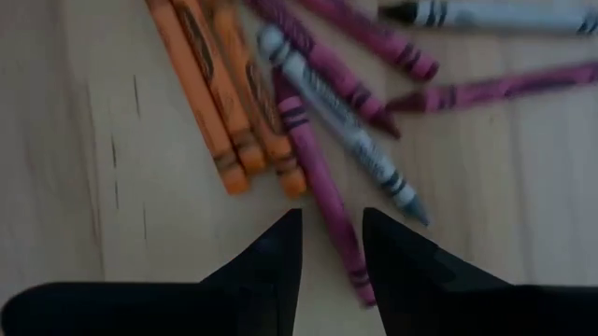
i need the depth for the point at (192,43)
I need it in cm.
around 10.3 cm
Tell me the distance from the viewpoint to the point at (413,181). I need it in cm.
around 11.4 cm
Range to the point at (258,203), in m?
around 0.110 m
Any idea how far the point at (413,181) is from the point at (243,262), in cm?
around 7.4 cm
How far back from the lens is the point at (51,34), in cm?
around 10.6 cm
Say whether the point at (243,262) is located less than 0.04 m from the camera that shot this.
no
